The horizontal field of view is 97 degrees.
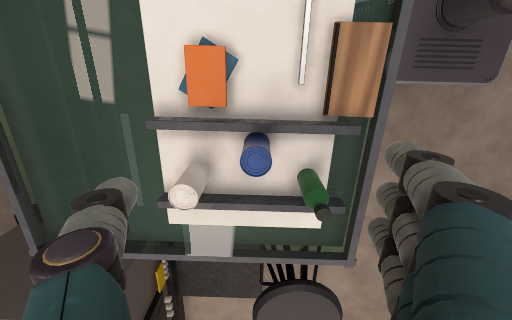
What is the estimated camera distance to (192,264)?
1758mm

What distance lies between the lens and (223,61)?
0.50m

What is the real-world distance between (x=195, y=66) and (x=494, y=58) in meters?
1.30

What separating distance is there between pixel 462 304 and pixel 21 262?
180.5 cm

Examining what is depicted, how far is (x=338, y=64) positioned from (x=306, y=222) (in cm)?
43.6

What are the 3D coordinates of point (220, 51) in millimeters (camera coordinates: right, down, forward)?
(-77, -235, 494)

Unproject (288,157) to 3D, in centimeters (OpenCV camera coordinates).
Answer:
(8.7, -0.7, 60.8)

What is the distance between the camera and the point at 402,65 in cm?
101.9

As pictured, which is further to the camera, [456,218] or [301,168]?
[301,168]

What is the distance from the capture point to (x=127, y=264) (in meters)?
1.21

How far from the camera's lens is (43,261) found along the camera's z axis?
105mm

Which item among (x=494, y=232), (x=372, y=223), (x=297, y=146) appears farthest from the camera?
(x=297, y=146)

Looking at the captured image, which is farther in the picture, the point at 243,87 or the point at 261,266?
the point at 261,266

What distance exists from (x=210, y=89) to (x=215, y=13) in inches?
6.24

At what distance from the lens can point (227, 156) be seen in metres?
0.61

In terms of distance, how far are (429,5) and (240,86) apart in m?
0.96

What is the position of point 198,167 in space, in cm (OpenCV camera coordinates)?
(-14.9, 1.9, 59.1)

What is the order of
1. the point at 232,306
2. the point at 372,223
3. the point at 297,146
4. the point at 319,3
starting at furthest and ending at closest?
the point at 232,306
the point at 297,146
the point at 319,3
the point at 372,223

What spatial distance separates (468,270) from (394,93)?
1528 mm

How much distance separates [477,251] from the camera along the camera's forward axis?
0.219 ft

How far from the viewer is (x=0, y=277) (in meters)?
1.12

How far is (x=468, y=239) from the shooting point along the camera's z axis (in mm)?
72

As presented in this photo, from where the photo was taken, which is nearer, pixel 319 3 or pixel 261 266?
pixel 319 3
